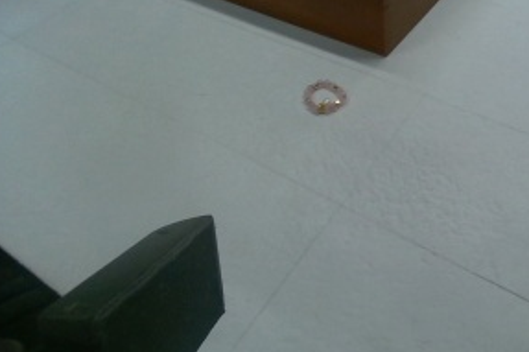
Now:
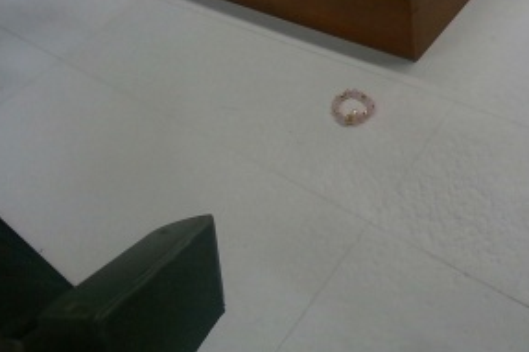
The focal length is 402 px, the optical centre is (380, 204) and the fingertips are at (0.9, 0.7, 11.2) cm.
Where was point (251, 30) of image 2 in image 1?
[222, 20]
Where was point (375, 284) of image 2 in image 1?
[346, 263]
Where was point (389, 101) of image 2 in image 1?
[360, 92]
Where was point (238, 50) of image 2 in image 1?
[208, 39]
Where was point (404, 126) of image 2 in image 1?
[375, 116]
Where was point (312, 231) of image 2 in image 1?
[284, 213]
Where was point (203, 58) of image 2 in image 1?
[172, 44]
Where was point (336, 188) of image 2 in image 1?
[308, 173]
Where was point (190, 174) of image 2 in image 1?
[160, 158]
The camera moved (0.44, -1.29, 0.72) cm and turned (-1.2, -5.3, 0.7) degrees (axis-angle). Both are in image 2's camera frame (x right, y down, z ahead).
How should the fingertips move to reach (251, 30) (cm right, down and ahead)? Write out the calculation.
Same point in image 1: (222, 20)
Lens distortion: small
Corrected for the turn = (222, 20) rotated by (1.2, 5.3, -0.7) degrees = (260, 17)
Shift in y = 17 - 30 = -13 px
Pixels from centre = 17 - 204 = -187 px
Depth = (focal length * move down - pixels from centre * move ahead) / shift = (402 * (-1.29) - (-187) * 0.72) / (-13) = (-518.58 - (-134.64)) / (-13) = -383.94 / (-13) = 29.5 cm
Right of the camera = (x - centre x) * depth / focal length = (251 - 380) * 29.5 / 402 = -9.5 cm
Down from the camera = (y - centre y) * depth / focal length = (30 - 204) * 29.5 / 402 = -12.8 cm
From the fingertips = (right, down, depth) - fingertips = (-9.5, -12.8, 29.5) - (0.9, 0.7, 11.2) = (-10.4, -13.5, 18.3) cm
Between the fingers? no
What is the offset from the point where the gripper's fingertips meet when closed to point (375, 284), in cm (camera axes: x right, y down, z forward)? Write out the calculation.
Same point in image 1: (346, 263)
Lens distortion: small
Corrected for the turn = (346, 263) rotated by (1.2, 5.3, -0.7) degrees = (384, 254)
Shift in y = 254 - 284 = -30 px
Pixels from centre = 254 - 204 = 50 px
Depth = (focal length * move down - pixels from centre * move ahead) / shift = (402 * (-1.29) - 50 * 0.72) / (-30) = (-518.58 - 36) / (-30) = -554.58 / (-30) = 18.5 cm
Right of the camera = (x - centre x) * depth / focal length = (375 - 380) * 18.5 / 402 = -0.2 cm
Down from the camera = (y - centre y) * depth / focal length = (284 - 204) * 18.5 / 402 = 3.7 cm
From the fingertips = (right, down, depth) - fingertips = (-0.2, 3.7, 18.5) - (0.9, 0.7, 11.2) = (-1.1, 3.0, 7.3) cm
Between the fingers? no
